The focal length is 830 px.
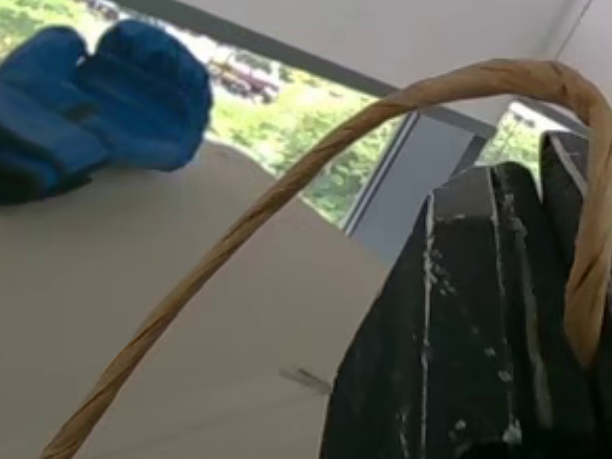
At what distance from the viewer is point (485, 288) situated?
66mm

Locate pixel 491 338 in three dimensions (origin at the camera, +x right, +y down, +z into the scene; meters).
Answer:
(0.014, 0.008, 0.062)

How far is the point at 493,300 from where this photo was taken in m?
0.06

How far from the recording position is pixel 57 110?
0.61 meters

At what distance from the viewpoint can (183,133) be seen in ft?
2.40

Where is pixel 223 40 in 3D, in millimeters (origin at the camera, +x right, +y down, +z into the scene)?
(-96, -224, 992)

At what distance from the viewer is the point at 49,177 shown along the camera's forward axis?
1.786 feet

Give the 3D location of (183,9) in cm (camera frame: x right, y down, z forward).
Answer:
(-13.4, -24.5, 93.3)

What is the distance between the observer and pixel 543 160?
0.09 meters

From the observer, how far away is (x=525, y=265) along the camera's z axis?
68 mm

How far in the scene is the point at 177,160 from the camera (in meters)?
0.72

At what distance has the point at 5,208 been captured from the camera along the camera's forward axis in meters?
0.56
